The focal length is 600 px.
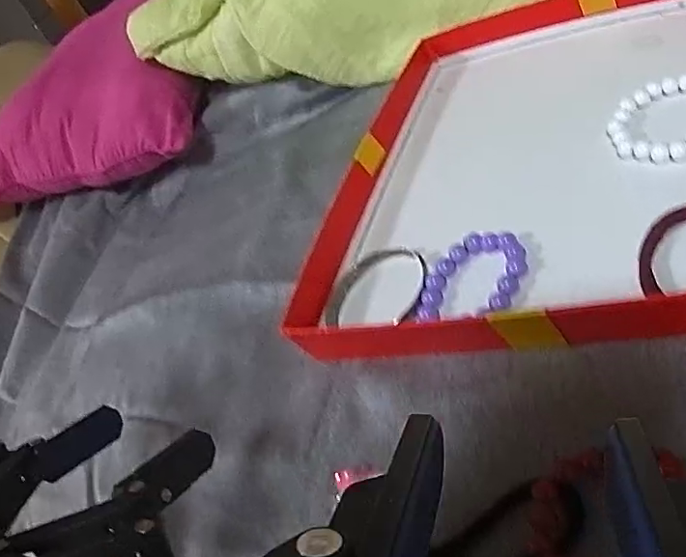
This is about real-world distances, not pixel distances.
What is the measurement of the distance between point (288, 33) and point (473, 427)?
38.6 centimetres

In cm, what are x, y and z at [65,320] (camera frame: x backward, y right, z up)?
(-66.7, -34.3, -4.8)

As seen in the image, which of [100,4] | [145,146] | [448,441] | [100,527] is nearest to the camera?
[100,527]

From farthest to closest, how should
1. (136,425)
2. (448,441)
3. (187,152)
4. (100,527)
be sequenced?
(187,152), (136,425), (448,441), (100,527)

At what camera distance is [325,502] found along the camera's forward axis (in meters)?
0.25

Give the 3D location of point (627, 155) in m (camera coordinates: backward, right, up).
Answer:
(-0.255, 0.133, 0.060)

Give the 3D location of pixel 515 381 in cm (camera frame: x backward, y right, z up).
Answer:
(-22.9, 6.8, -4.2)

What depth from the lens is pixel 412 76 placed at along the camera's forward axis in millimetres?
418

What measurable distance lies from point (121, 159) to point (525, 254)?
546mm

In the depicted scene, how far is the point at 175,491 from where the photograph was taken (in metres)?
0.22

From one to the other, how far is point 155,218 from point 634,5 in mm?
544

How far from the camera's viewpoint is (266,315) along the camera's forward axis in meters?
0.38

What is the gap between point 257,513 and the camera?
275 mm

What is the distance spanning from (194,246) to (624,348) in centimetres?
39.8

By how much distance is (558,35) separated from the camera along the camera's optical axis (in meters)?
0.37

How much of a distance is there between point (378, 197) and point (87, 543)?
10.41 inches

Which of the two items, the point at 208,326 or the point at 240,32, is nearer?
the point at 208,326

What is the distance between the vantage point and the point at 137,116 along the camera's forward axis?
63.3 cm

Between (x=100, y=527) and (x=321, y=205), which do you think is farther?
(x=321, y=205)

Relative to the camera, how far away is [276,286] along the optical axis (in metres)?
0.40

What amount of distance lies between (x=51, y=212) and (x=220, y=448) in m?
0.59

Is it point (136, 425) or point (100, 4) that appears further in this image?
point (100, 4)

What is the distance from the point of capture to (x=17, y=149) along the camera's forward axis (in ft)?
2.24
